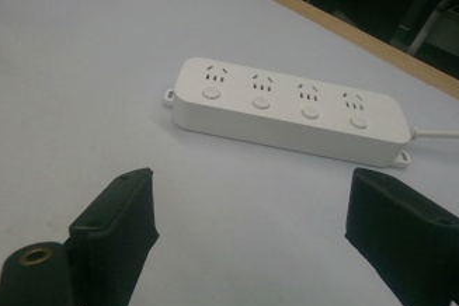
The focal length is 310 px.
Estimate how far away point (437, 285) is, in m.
0.07
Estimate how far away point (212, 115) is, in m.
0.24
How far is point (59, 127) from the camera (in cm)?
24.7
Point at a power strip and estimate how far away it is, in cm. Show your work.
Pixel: (243, 103)
Edges: (171, 89), (410, 136)
Apparent size = √((410 - 171)² + (136 - 89)²) = 244 px
True size ≈ 19.9 cm
Depth = focal length · true size / apparent size = 310 · 19.9 / 244 = 25.3 cm
